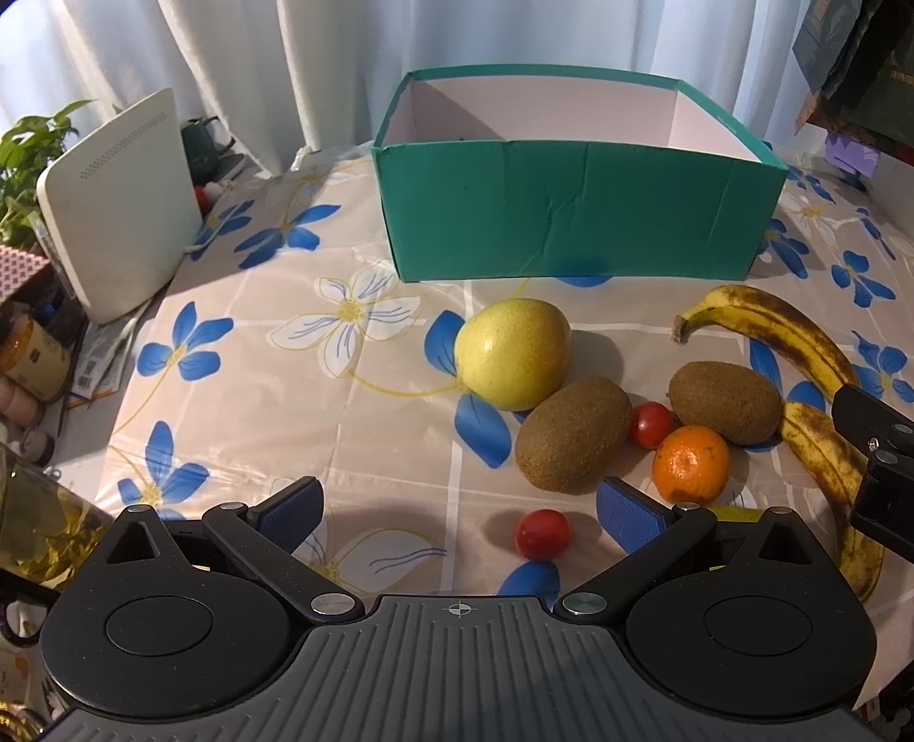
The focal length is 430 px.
nearer to lens (the green box at pixel <572, 212> / the little red tomato at pixel <541, 534>): The little red tomato.
required jaw opening for the yellow pear at pixel <513, 354>: 2.4 in.
proximity winner the counter at pixel <257, 411> vs the yellow pear at pixel <513, 354>: The yellow pear.
distance camera to the orange at pixel <693, 464>: 7.0 in.
